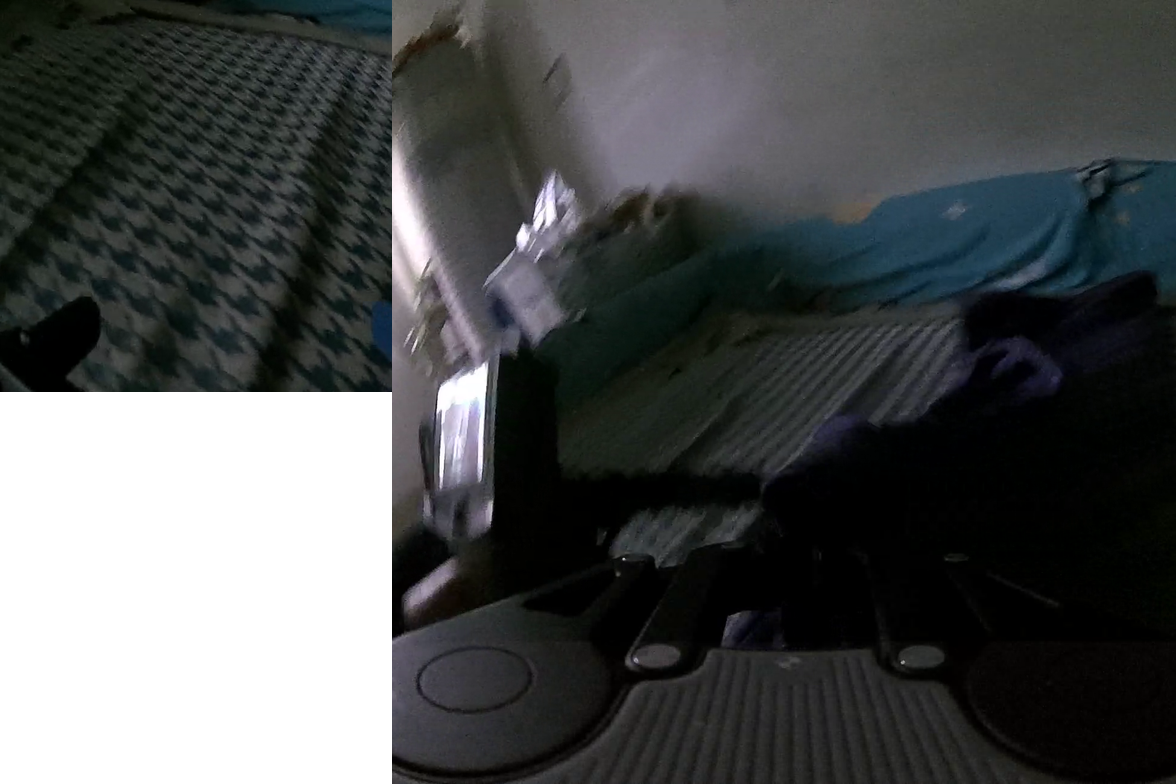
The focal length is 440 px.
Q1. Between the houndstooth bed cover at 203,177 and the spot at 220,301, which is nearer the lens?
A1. The spot at 220,301 is nearer.

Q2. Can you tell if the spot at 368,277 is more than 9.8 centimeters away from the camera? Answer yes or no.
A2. yes

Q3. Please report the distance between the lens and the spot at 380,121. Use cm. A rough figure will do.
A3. Roughly 34 centimeters from the viewpoint.

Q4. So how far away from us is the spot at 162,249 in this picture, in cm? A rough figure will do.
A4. 24 centimeters from the camera.

